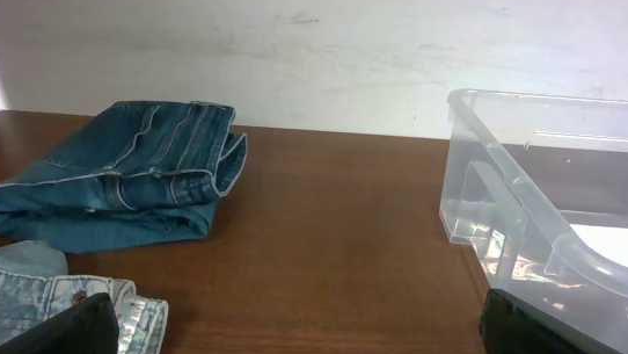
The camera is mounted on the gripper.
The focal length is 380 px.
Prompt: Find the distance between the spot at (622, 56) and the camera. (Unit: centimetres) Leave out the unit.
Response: 55.2

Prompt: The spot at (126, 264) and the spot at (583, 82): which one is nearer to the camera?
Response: spot at (126, 264)

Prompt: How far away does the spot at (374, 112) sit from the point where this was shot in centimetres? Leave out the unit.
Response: 60.9

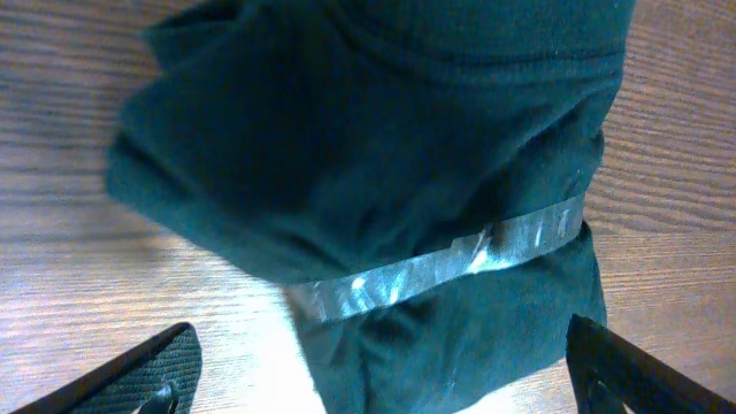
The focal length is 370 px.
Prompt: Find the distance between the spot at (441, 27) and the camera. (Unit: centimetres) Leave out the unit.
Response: 11.0

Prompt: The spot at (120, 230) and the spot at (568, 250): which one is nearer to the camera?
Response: spot at (120, 230)

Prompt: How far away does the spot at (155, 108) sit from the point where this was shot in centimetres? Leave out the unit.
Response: 9.5

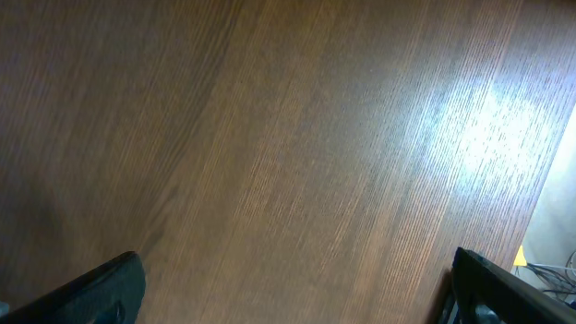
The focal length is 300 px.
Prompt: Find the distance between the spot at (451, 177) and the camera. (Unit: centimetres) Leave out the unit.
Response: 33.1

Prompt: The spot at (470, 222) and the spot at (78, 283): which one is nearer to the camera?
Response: spot at (78, 283)

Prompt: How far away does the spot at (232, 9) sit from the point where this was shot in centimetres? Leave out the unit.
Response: 32.9

